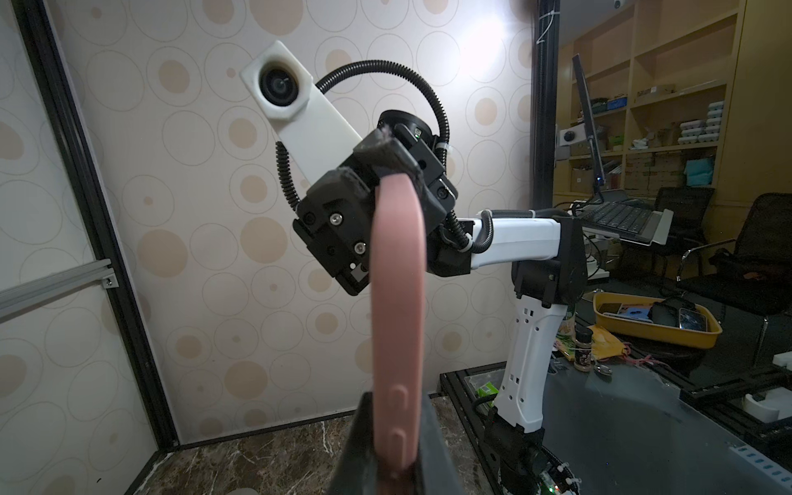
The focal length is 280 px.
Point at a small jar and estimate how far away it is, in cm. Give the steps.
Position in the image: (584, 334)
Opposite edges: (582, 371), (583, 327)
Size in the image = sqrt((583 - 582)^2 + (371 - 327)^2) = 44 px
Actual size: about 11.7 cm
Distance = focal length * actual size / size in the image = 280 * 11.7 / 44 = 74.5 cm
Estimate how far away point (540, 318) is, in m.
0.421
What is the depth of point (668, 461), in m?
0.515
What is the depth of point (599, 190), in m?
0.506
